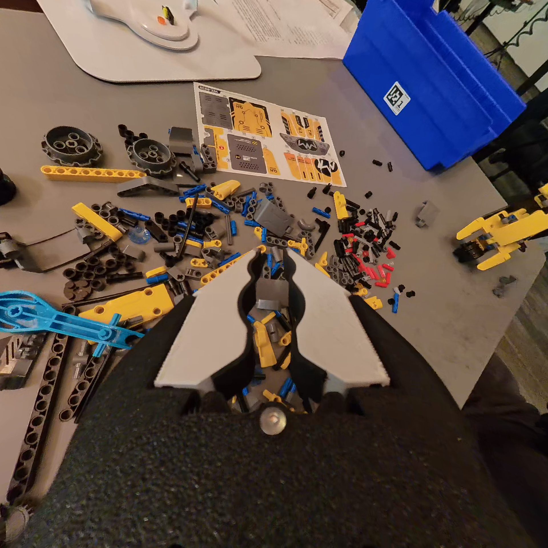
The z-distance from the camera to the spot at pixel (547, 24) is 4.059 m.
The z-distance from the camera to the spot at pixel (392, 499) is 0.041 m.
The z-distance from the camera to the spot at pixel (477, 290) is 0.350 m.
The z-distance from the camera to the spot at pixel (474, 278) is 0.357 m.
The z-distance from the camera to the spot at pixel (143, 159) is 0.206 m.
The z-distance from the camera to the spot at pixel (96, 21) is 0.249 m.
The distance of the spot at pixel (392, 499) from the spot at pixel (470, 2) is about 5.724 m.
